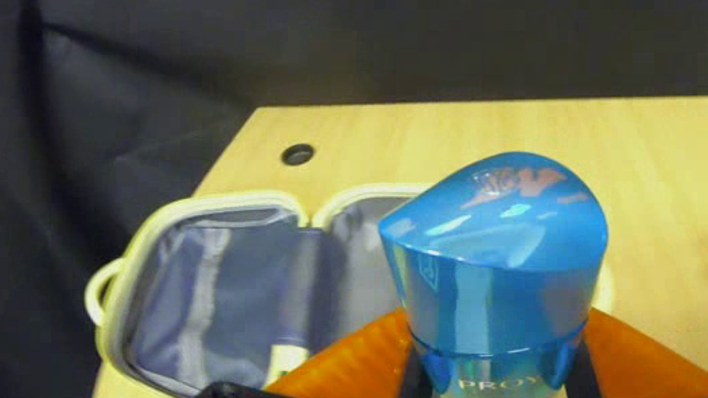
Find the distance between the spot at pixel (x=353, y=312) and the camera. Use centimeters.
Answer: The distance from the camera to the spot at pixel (x=353, y=312) is 42.2 centimeters.
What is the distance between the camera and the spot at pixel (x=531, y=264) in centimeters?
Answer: The range from the camera to the spot at pixel (x=531, y=264) is 7.4 centimeters.
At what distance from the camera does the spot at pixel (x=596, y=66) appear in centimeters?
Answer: The picture puts the spot at pixel (x=596, y=66) at a depth of 54.5 centimeters.
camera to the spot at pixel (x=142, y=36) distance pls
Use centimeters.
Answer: From the viewpoint of this photo, the spot at pixel (x=142, y=36) is 64.2 centimeters away.
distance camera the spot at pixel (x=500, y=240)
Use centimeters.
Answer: The camera is separated from the spot at pixel (x=500, y=240) by 7.7 centimeters.
